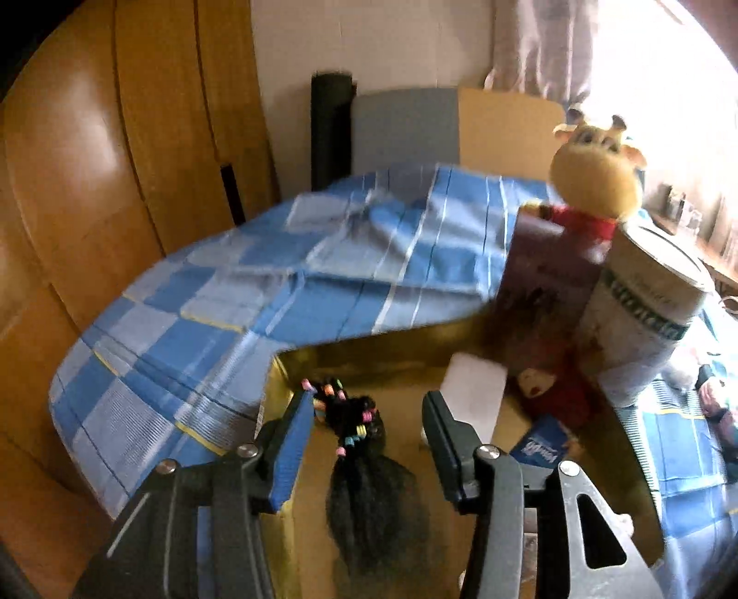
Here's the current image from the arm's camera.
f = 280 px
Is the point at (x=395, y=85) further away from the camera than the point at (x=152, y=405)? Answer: Yes
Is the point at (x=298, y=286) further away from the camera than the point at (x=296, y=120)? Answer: No
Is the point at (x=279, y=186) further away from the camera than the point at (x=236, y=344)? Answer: Yes
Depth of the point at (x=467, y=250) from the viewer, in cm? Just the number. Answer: 45.0
